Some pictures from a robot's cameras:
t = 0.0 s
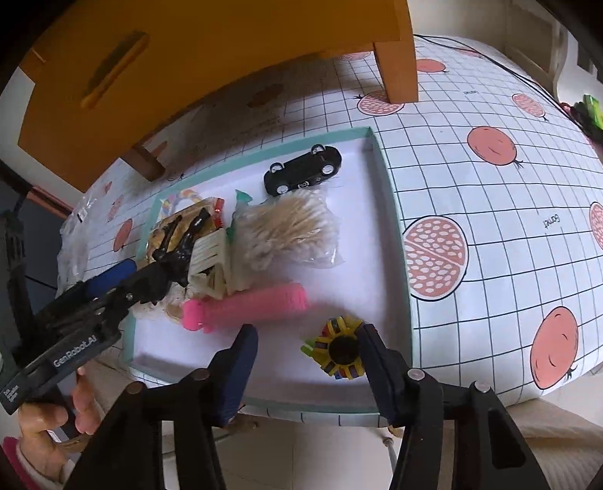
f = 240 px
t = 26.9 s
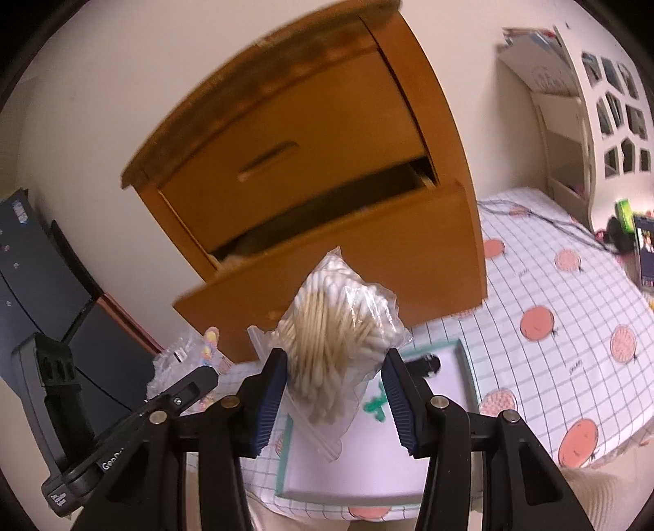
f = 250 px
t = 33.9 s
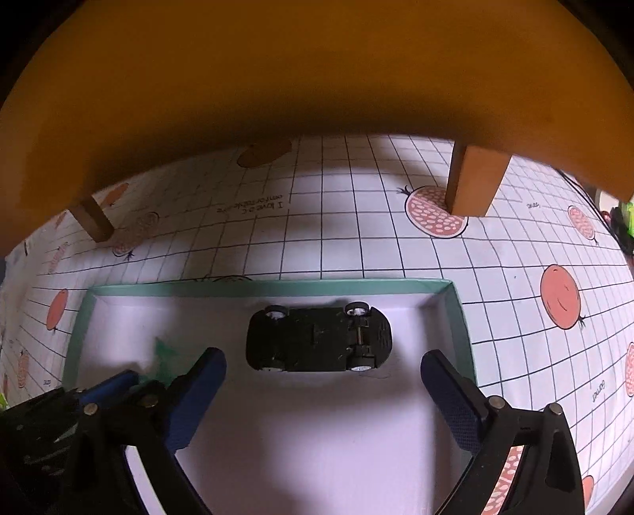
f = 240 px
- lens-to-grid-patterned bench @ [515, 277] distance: 14.9 cm
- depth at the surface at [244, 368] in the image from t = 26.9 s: 55.2 cm
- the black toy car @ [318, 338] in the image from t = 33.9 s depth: 11.5 cm
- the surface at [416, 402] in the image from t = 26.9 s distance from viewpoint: 7.5 cm
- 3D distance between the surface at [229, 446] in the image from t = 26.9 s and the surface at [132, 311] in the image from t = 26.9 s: 167.8 cm
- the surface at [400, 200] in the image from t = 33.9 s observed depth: 20.0 cm
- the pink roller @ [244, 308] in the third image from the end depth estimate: 16.3 cm
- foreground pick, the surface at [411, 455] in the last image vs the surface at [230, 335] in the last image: the surface at [411, 455] in the last image
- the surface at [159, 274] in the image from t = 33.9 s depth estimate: 18.1 cm
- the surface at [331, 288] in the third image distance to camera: 13.2 cm
